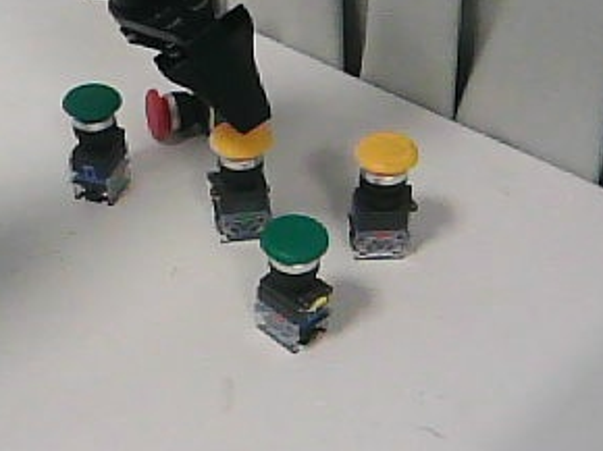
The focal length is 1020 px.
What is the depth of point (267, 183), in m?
0.66
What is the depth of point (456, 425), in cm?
56.8
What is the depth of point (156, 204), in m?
0.71
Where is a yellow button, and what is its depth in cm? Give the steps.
Position in the image: (385, 154)
Opposite edges: (356, 153), (416, 153)
Apparent span = 416 - 356 = 60 px
Physical span ≈ 3.6 cm
Depth = focal length * physical span / apparent span = 1020 * 3.6 / 60 = 61.2 cm
